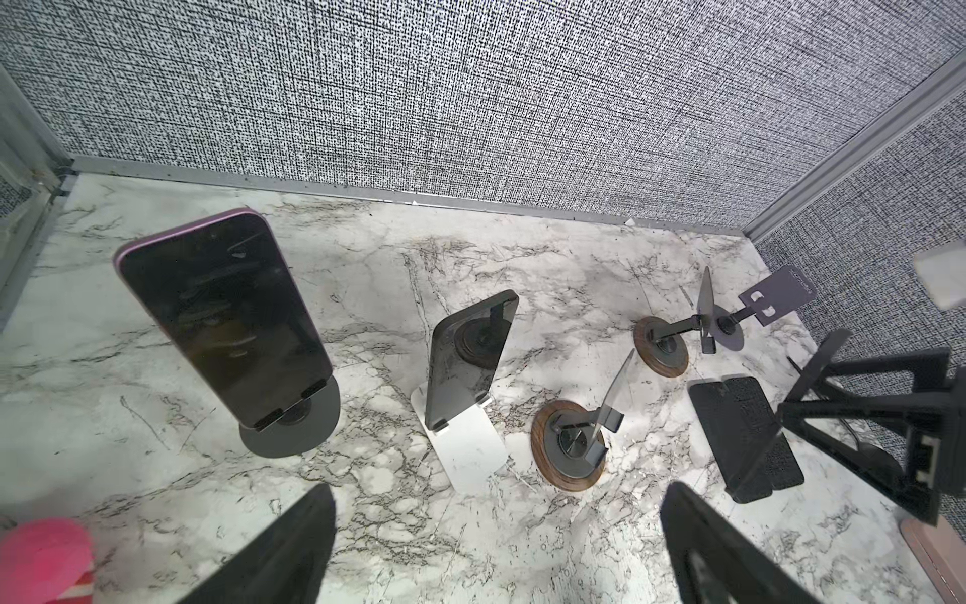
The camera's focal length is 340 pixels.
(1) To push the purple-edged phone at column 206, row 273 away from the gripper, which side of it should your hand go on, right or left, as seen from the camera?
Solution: right
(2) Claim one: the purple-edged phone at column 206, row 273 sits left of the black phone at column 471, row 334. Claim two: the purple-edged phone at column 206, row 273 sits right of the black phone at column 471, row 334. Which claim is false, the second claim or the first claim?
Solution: the second claim
